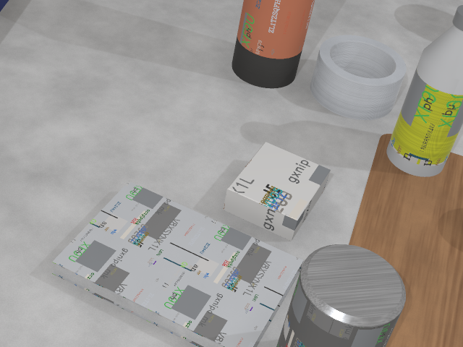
am i right that the box at (x=276, y=190) is further from camera than the spot at (x=294, y=105)
Yes or no?
no
Is the distance from the camera to the spot at (x=336, y=215) smaller than the distance from the camera to the book at (x=179, y=270)? Yes or no?
no
Would you say the spot at (x=316, y=296) or the spot at (x=45, y=208) is farther from the camera?
spot at (x=45, y=208)
